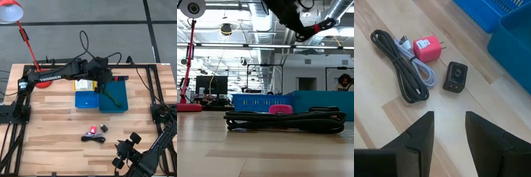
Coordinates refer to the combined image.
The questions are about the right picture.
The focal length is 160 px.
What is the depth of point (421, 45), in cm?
25.9
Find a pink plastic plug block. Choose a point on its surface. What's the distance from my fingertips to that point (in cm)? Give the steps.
Where the fingertips would meet: pixel (450, 117), depth ≈ 10.9 cm
Pink plastic plug block: pixel (427, 48), depth ≈ 25.9 cm
Forward = object depth - fingertip depth = 25.9 - 10.9 = 15.0 cm
Right of the fingertips ≈ -2.3 cm
Down from the fingertips ≈ -8.6 cm
Total distance = √(forward² + right² + down²) = √(15.0² + (-2.3)² + (-8.6)²) = 17.4 cm
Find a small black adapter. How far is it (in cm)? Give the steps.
Location: (454, 76)
Edge pixels: (452, 91), (459, 62)
Apparent size = √((459 - 452)² + (91 - 62)²) = 30 px
Actual size ≈ 4.7 cm
Distance = focal length · actual size / apparent size = 160 · 4.7 / 30 = 25.1 cm
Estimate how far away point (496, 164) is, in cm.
6.4
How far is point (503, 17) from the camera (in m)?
0.275
